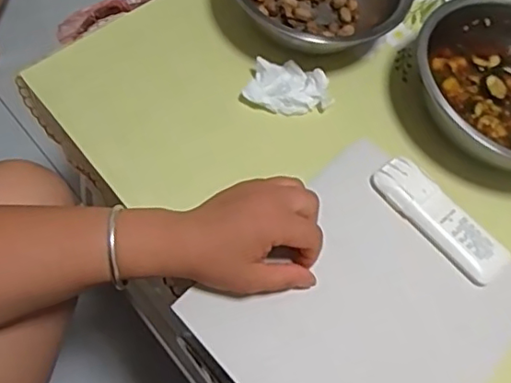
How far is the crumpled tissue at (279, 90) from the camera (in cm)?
57.8
